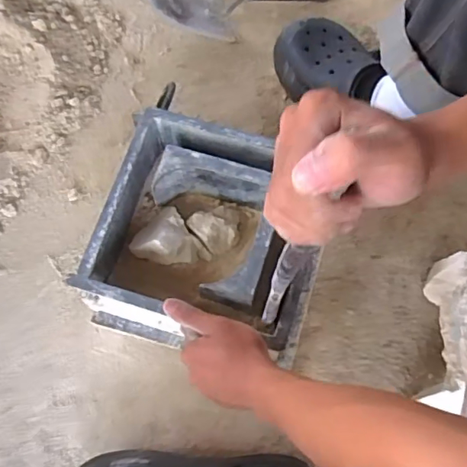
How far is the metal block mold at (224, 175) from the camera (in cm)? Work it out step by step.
Edges: (100, 213), (315, 275)
Actual span ≈ 26.2 cm
Span in pixels = √((315 - 100)² + (275 - 213)²) = 224 px
Focal length ≈ 520 px
Depth = focal length · actual span / span in pixels = 520 · 26.2 / 224 = 60.8 cm
